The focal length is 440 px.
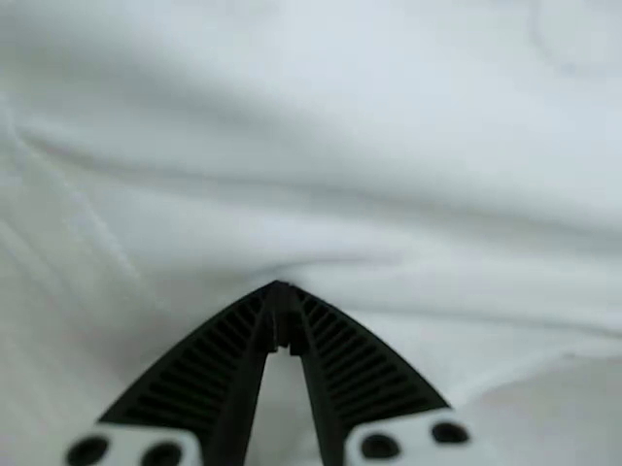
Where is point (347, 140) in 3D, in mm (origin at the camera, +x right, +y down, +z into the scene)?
(9, -24, 112)

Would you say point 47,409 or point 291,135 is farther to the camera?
point 47,409

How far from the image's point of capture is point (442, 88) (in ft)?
0.368

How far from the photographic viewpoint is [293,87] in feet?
0.354

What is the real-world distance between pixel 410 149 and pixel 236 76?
47mm

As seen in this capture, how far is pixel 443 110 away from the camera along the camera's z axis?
0.372 ft

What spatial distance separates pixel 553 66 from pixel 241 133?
88 mm

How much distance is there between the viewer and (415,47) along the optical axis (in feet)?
0.360

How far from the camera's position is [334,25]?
0.350 ft

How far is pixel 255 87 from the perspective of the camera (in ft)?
0.350

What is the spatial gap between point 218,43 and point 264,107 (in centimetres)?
1.8

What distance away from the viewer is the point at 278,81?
0.107 m

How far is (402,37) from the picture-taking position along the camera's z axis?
0.109 meters

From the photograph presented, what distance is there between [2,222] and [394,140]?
105 millimetres

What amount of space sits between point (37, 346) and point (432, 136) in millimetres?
134

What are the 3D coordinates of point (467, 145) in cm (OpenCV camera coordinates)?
(4.1, -2.3, 11.6)

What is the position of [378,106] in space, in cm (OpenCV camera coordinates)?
(1.7, -3.2, 11.2)

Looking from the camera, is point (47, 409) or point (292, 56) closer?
point (292, 56)

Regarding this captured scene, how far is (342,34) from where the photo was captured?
10.7 cm
